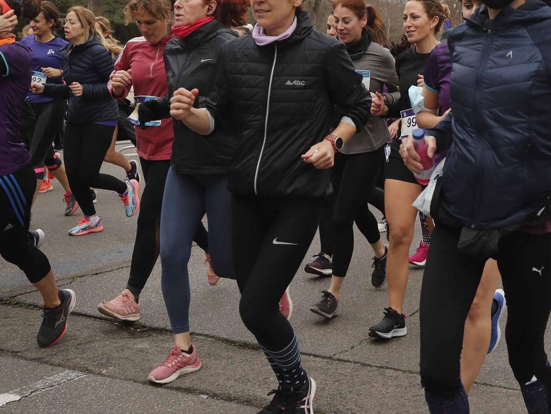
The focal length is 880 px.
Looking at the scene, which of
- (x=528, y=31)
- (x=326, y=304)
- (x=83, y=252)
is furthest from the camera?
(x=83, y=252)

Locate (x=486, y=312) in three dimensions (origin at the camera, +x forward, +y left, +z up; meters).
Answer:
(3.75, -0.91, -0.45)

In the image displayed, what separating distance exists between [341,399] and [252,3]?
1916mm

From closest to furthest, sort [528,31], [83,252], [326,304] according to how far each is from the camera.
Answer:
[528,31], [326,304], [83,252]

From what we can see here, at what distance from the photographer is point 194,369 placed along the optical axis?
471cm

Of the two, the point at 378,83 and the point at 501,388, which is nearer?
the point at 501,388

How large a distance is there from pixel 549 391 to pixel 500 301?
1.05 m

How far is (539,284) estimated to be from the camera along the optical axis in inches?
115

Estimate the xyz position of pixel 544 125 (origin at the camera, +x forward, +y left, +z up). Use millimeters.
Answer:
(2816, -879, 266)

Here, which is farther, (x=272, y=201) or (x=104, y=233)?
(x=104, y=233)

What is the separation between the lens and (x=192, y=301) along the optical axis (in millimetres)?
6224

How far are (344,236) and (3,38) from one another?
93.6 inches

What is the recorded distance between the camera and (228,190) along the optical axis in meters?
4.24

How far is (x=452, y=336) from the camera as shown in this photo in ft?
9.44

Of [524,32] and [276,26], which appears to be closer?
[524,32]

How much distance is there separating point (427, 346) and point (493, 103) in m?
0.83

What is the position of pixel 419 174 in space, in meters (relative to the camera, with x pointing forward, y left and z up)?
(3.67, -0.60, 0.14)

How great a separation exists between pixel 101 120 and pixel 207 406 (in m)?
4.17

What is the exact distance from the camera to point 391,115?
232 inches

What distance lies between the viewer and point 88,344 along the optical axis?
206 inches

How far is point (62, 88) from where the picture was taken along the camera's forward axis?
819 centimetres

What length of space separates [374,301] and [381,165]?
954 mm

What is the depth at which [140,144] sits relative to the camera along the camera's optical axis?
5527mm
